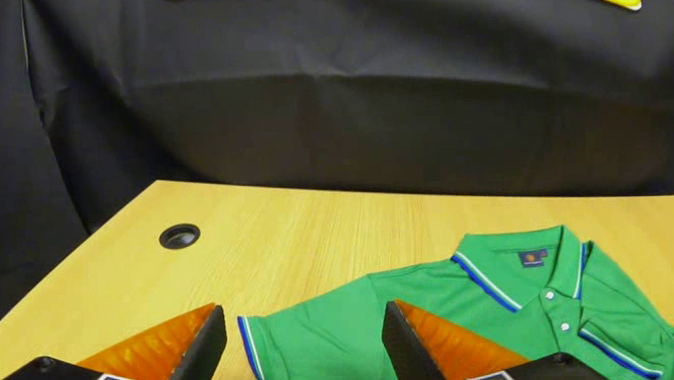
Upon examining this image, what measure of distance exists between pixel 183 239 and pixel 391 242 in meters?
0.240

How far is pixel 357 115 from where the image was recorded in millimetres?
387

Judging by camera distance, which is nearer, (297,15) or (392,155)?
(297,15)

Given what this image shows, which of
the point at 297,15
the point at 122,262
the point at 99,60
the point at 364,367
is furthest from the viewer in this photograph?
the point at 99,60

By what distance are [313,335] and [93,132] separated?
21.22 inches

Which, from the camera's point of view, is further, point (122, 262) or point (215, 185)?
point (215, 185)

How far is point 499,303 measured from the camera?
239 mm

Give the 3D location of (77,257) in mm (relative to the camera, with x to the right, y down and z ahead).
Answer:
(-312, 99, 294)

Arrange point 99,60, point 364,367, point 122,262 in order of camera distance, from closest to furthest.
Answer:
point 364,367, point 122,262, point 99,60

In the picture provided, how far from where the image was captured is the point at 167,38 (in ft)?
1.180

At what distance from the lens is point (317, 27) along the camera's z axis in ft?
1.107

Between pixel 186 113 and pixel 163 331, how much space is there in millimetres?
391

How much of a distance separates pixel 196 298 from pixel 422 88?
1.150ft

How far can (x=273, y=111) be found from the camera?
40.0 cm

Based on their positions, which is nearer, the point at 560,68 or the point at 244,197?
the point at 560,68

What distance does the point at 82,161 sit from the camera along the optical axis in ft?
1.588

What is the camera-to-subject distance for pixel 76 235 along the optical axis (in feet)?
1.589

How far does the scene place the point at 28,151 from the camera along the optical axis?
37.7 centimetres

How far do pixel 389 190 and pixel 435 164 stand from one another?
0.079 metres

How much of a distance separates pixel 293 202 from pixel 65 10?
0.556 meters

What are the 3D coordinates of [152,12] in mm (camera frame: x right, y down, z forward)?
(-258, -288, 342)

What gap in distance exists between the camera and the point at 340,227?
37.6cm

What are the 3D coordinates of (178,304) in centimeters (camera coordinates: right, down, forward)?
(-14.3, 12.2, 25.5)
